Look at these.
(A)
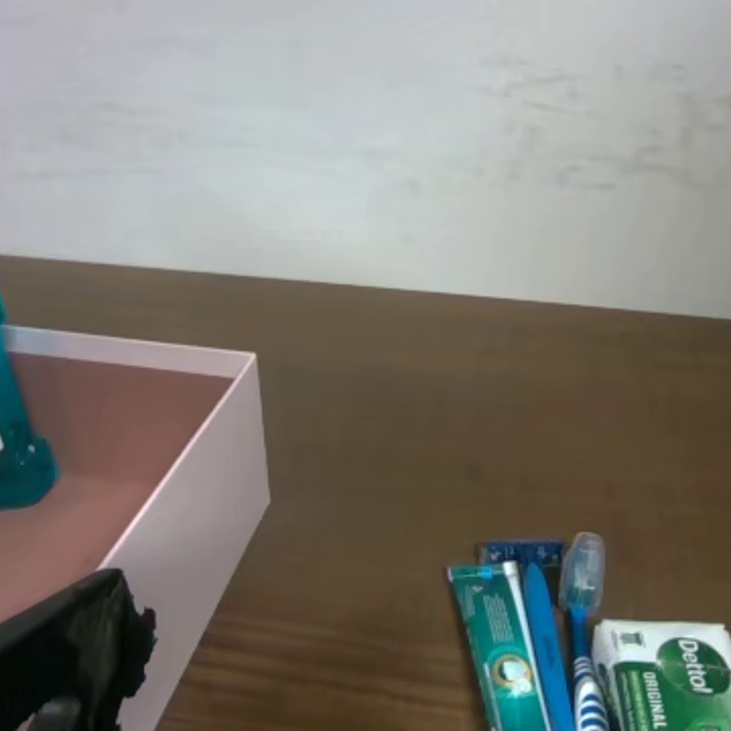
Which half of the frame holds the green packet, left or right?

right

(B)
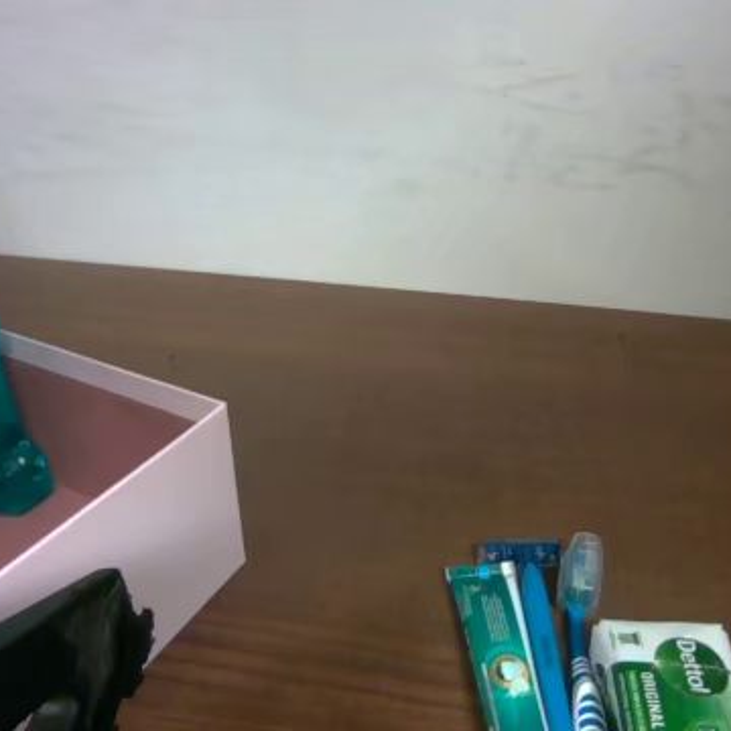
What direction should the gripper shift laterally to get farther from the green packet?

left

